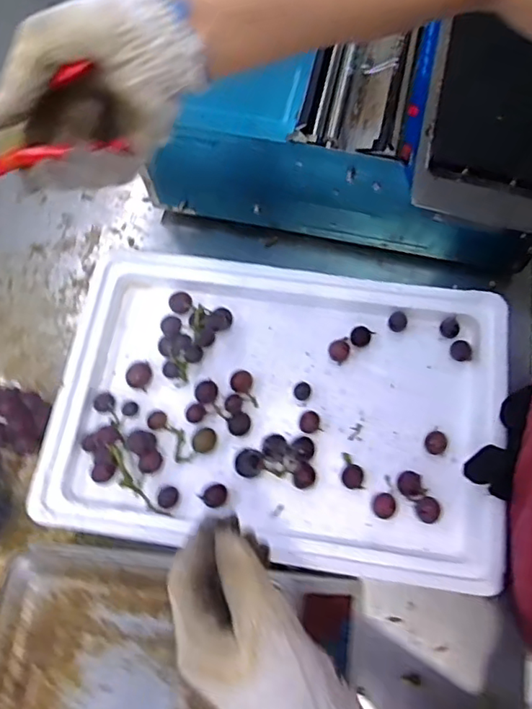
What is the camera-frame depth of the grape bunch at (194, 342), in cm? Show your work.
Opposite edges: (201, 304), (171, 380)
Actual size across the view ~ 8.6 cm
Size in the image = sqrt((201 - 171)**2 + (380 - 304)**2) = 82 px
Focal length ~ 570 px
Depth = focal length * actual size / size in the image = 570 * 8.6 / 82 = 59.8 cm
